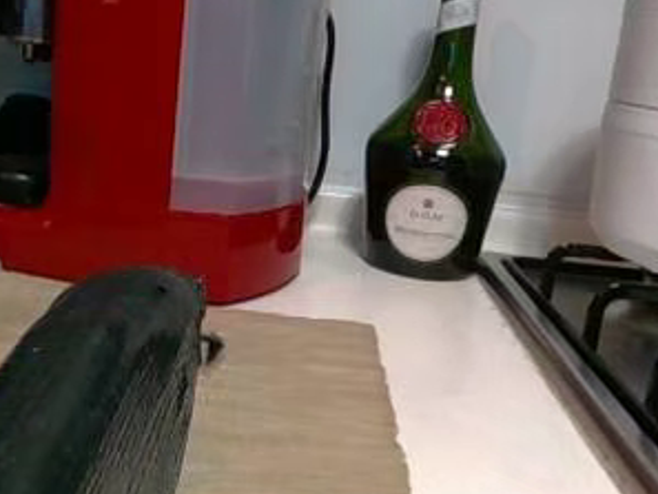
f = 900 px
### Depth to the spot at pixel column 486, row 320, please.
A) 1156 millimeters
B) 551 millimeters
B)

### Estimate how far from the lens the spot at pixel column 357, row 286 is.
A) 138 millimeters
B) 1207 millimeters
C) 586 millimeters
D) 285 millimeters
C)

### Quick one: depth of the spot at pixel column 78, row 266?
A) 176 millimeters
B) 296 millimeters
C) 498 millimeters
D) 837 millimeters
C)

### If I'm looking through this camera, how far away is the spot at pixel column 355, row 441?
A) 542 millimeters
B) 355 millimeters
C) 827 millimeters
B)

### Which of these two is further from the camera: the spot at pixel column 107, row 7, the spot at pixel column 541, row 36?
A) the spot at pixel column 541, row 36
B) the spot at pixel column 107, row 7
A)

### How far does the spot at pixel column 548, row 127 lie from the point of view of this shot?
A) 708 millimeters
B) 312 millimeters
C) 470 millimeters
A)

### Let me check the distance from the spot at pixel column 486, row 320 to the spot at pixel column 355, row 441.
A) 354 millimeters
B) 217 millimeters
B)

